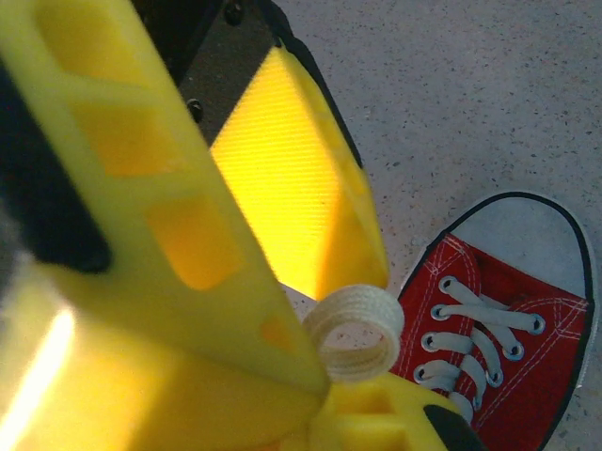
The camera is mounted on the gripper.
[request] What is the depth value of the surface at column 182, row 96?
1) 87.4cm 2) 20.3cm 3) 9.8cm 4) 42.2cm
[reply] 3)
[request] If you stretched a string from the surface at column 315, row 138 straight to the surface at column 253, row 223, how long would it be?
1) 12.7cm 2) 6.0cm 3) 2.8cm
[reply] 3)
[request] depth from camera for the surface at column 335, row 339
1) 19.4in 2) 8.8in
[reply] 2)
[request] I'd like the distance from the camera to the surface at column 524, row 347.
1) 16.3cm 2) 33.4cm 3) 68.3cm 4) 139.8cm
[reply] 1)
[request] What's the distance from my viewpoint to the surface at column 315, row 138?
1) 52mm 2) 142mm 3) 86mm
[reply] 3)
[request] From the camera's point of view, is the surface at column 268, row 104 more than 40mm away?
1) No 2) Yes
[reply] 2)
